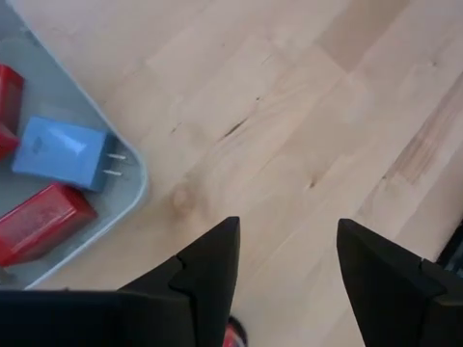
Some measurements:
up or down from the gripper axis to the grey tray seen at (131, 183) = Down.
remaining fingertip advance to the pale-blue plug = 123mm.
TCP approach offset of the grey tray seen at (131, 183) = 144mm.
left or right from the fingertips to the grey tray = Left.
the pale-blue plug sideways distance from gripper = Left: 155mm.
